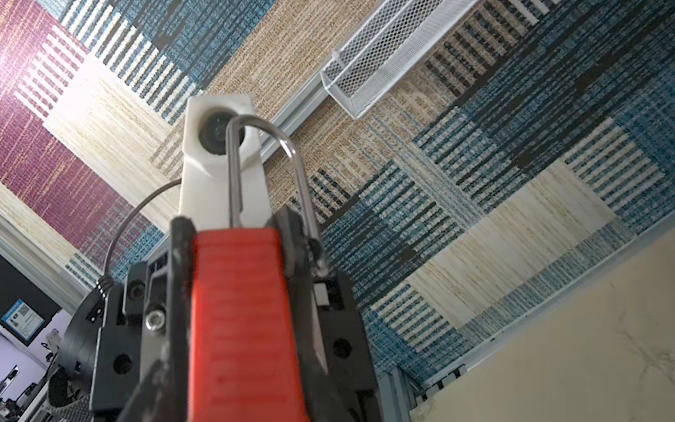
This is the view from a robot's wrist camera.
### Depth ordering question: the spot at pixel (x=157, y=195) in front of the spot at pixel (x=460, y=273) relative to the camera? True or false?
True.

### Could you estimate how far the spot at pixel (x=479, y=351) is from the camera? Answer in centimeters.
Around 71.5 cm.

### What distance is the spot at pixel (x=241, y=76) from the camera at? Answer in centimeters.
Around 55.4 cm.

### Distance of the spot at pixel (x=579, y=291) from the lens? Answer in centimeters.
Around 63.5 cm.

### What's the straight distance from the spot at pixel (x=579, y=291) over to the spot at pixel (x=241, y=76)? Answer in centimeters.
Around 48.8 cm.

### Estimate, in the real 3D scene, the distance from the spot at pixel (x=157, y=195) to the spot at pixel (x=633, y=157). Answer in centimeters.
Around 61.7 cm.

